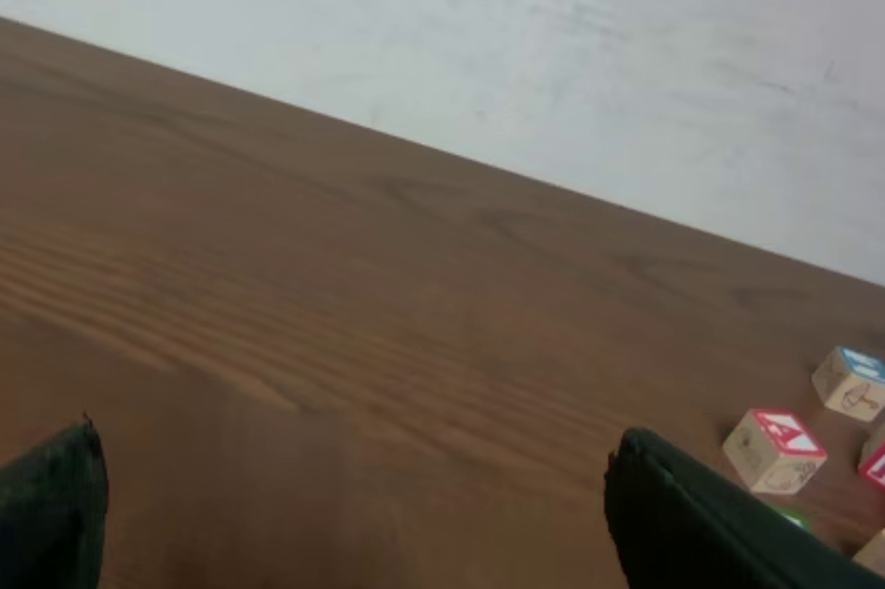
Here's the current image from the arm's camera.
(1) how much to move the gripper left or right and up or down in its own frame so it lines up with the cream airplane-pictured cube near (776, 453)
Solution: The gripper should go 207mm to the right and 177mm down.
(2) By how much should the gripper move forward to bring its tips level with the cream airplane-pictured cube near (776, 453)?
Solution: About 178mm, forward only.
